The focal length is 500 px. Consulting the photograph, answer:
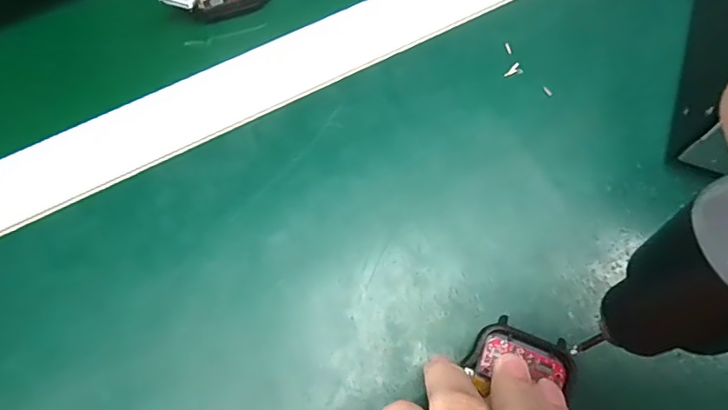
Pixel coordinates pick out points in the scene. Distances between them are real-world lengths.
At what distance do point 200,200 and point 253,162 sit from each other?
0.031m

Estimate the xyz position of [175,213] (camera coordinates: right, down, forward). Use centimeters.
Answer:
(-8.9, 0.4, 23.2)

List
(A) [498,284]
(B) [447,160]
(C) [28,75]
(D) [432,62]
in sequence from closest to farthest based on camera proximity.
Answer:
(A) [498,284], (B) [447,160], (D) [432,62], (C) [28,75]

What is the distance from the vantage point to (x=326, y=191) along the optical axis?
231mm

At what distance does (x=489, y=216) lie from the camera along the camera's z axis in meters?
0.220

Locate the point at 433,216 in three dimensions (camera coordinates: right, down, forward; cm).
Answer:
(3.1, 0.5, 22.4)

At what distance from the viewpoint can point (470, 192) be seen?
0.738 feet

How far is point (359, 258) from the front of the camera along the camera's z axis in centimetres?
22.0

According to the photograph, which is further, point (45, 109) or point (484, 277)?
point (45, 109)

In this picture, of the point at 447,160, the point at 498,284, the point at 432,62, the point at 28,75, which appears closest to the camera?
the point at 498,284

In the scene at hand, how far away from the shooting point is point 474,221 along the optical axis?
22.0cm

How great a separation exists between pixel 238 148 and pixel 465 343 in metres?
0.139

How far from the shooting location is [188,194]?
9.30 inches

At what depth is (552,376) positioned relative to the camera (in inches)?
7.19

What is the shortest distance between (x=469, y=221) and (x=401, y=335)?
58mm

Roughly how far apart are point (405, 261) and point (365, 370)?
0.049 meters

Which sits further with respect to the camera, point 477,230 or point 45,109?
point 45,109

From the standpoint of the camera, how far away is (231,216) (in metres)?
0.232

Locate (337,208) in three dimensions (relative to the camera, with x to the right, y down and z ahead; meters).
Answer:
(-0.012, 0.001, 0.228)

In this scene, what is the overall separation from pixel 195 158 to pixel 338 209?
0.251 feet

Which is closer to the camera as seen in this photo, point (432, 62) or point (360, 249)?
point (360, 249)

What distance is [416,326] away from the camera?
20.5cm

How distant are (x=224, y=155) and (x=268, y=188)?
2.9 cm
